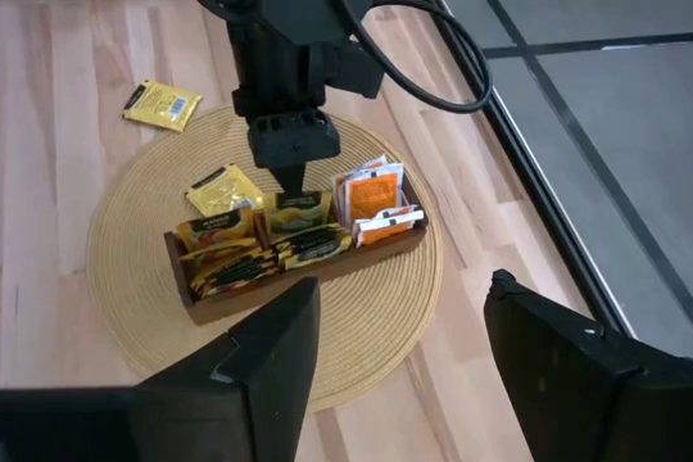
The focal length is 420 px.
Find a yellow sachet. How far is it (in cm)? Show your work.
Pixel: (161, 104)
Edge pixels: (129, 97), (192, 113)
Size in pixels = √((192 - 129)² + (113 - 97)²) = 65 px
Physical size ≈ 7.6 cm
Depth = focal length × physical size / size in pixels = 420 × 7.6 / 65 = 49.1 cm
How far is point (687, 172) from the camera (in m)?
1.905
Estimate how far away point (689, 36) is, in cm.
244.5
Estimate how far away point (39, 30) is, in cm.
52.3
